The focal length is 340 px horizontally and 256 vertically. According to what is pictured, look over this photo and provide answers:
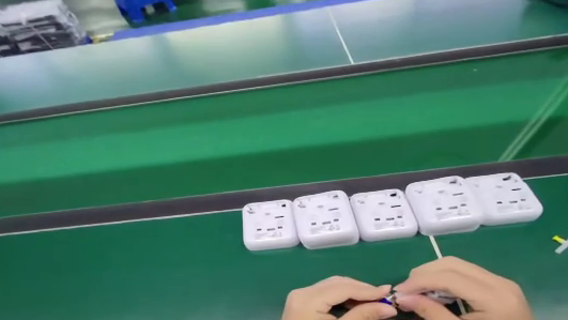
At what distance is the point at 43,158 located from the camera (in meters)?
0.693

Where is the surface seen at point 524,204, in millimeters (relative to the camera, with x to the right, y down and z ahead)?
(260, 64, 356)

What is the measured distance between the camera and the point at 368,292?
25.1 centimetres

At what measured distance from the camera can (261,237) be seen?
36.4 cm

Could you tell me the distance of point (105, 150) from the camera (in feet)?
2.227

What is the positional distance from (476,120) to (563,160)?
0.367 m

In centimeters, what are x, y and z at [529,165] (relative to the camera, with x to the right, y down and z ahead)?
(30.3, 1.2, 42.1)

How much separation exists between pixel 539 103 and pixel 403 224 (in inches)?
25.71

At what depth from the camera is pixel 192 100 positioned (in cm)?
64.7

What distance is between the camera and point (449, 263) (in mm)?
253

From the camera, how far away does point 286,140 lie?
27.16 inches

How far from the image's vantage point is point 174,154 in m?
0.675

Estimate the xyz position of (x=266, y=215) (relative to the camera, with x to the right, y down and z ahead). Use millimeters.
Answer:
(-20, 89, 390)

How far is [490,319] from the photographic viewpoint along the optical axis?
0.209m
